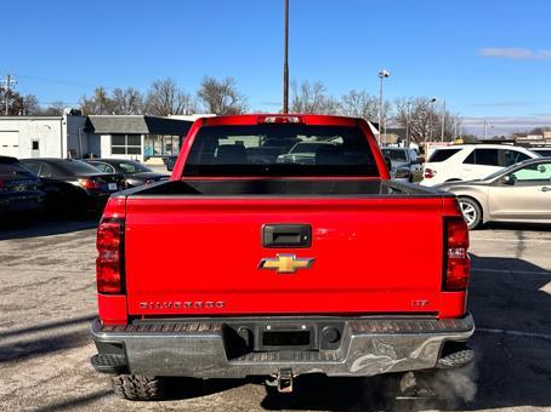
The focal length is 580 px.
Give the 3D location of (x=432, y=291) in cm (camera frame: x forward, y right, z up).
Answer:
(310, 85, -46)

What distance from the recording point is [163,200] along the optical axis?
3.01m

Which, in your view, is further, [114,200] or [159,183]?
[159,183]

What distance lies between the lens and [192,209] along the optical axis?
3006mm

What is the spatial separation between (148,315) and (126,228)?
490mm

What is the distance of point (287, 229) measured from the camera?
3021 millimetres

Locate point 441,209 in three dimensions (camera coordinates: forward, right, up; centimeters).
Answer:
(305, 88, -2)

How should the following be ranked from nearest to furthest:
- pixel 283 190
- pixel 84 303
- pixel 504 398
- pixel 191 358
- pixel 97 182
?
1. pixel 191 358
2. pixel 504 398
3. pixel 283 190
4. pixel 84 303
5. pixel 97 182

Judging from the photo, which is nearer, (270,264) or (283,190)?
(270,264)

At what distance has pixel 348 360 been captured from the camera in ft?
9.84

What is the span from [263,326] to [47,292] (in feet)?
15.0

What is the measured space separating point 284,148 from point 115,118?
4583 centimetres

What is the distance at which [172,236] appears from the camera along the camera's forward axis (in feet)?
9.89

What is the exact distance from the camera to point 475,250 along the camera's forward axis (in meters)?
9.54

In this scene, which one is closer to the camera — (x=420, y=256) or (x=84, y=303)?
(x=420, y=256)

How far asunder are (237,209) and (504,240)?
344 inches

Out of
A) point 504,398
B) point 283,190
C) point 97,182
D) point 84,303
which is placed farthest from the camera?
point 97,182

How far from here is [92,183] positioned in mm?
14047

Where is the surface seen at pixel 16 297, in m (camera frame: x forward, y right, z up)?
(6.65, -2.90, -1.03)

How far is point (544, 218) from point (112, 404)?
9726mm

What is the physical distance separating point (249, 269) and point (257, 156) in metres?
2.13

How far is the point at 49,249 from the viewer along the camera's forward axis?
9.94 meters

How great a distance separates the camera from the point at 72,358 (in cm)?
477
